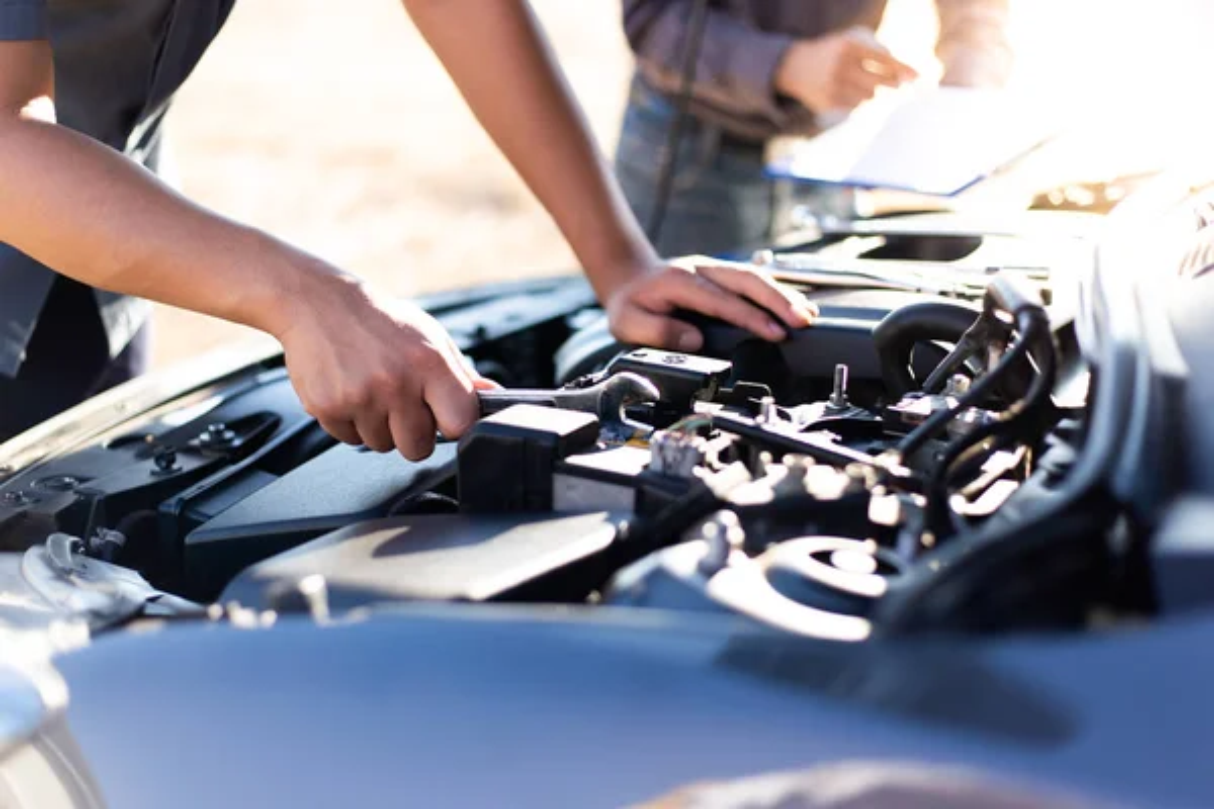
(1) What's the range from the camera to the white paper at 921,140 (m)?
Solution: Estimated at 2.06 meters.
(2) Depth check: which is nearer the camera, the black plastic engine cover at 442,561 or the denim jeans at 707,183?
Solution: Looks like the black plastic engine cover.
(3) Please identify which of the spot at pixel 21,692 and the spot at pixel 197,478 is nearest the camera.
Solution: The spot at pixel 21,692, I think.
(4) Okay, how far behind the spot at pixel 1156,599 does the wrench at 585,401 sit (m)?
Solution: I'd say 0.39 meters.
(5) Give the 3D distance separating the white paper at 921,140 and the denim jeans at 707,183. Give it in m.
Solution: My estimate is 0.55 meters.
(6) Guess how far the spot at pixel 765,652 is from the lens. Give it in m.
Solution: About 1.18 meters.
